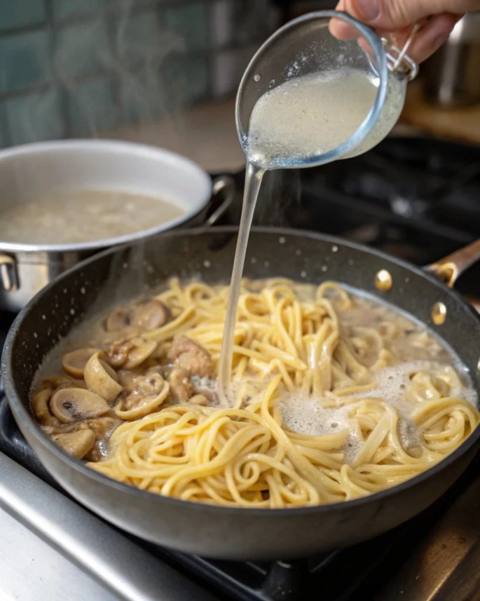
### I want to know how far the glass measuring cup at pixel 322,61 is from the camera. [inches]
around 23.2 in

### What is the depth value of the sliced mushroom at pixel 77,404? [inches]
around 23.4 in

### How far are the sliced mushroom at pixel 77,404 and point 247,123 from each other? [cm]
around 19.4 cm

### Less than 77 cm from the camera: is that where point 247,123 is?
yes

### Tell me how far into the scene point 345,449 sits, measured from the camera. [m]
around 0.578 m

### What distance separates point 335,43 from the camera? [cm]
around 58.8 cm

